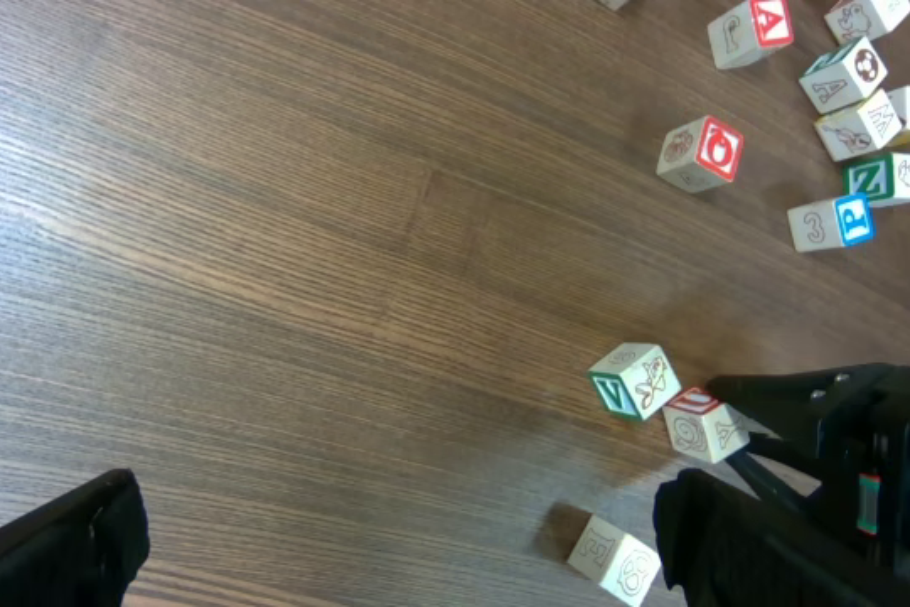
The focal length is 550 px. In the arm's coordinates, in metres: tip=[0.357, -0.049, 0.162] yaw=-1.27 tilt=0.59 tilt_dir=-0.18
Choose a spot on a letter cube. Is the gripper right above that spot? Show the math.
Letter cube: pixel (833, 225)
Going straight down, the gripper lands at: (295, 396)
Offset right in the picture ~ 0.325 m
Offset up in the picture ~ 0.100 m
Picture right, in the arm's axes = (cos(yaw), sin(yaw)) = (cos(-1.27), sin(-1.27)) = (0.296, -0.955)
Picture up, in the arm's axes = (-sin(yaw), cos(yaw)) = (0.955, 0.296)
Move = offset right * picture right + offset up * picture up = 0.325 * (0.296, -0.955) + 0.100 * (0.955, 0.296) = (0.192, -0.281) m
Goal = tip + move = (0.357, -0.049) + (0.192, -0.281) = (0.549, -0.330) m
Distance to move = sqrt(0.192**2 + (-0.281)**2) = 0.340 m
Lined up (within 0.02 m)? 0.340 >= 0.02, so no
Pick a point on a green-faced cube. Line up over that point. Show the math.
Green-faced cube: pixel (634, 380)
Going straight down, the gripper lands at: (295, 396)
Offset right in the picture ~ 0.171 m
Offset up in the picture ~ 0.008 m
Picture right, in the arm's axes = (cos(yaw), sin(yaw)) = (cos(-1.27), sin(-1.27)) = (0.296, -0.955)
Picture up, in the arm's axes = (-sin(yaw), cos(yaw)) = (0.955, 0.296)
Move = offset right * picture right + offset up * picture up = 0.171 * (0.296, -0.955) + 0.008 * (0.955, 0.296) = (0.058, -0.161) m
Goal = tip + move = (0.357, -0.049) + (0.058, -0.161) = (0.415, -0.210) m
Distance to move = sqrt(0.058**2 + (-0.161)**2) = 0.171 m
Lined up before the move (within 0.02 m)? 0.171 >= 0.02, so no
